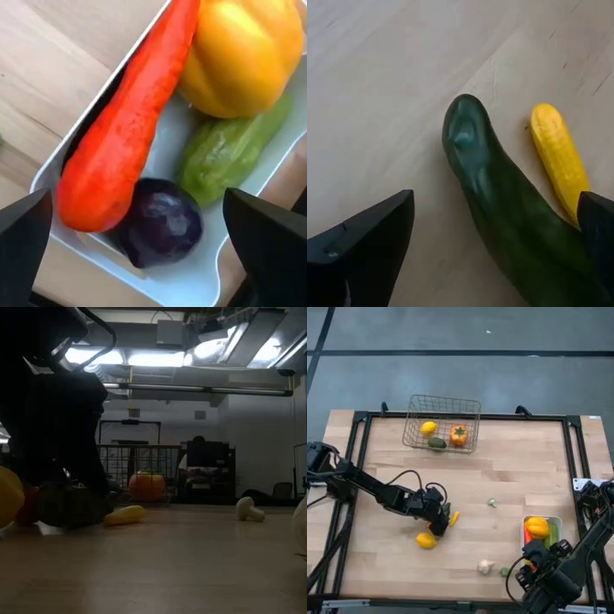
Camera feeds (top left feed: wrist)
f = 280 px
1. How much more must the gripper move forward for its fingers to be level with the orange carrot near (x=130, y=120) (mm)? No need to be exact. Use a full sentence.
Ignoring sideways offset, the orange carrot near (x=130, y=120) is ahead of the fingertips along the tool axis by 36 millimetres.
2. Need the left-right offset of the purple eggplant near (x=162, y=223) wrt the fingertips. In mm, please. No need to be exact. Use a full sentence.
The TCP must translate sideways to align with the purple eggplant near (x=162, y=223), by 17 millimetres to the right.
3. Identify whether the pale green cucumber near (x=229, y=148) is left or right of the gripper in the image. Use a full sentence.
Compared with the jaws, the pale green cucumber near (x=229, y=148) is off to the right.
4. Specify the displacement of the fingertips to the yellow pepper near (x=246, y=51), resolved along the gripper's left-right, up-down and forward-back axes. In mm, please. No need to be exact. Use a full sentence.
The displacement from the fingertips to the yellow pepper near (x=246, y=51) in the end-effector frame is 60 millimetres to the right, 56 millimetres up and 67 millimetres forward.
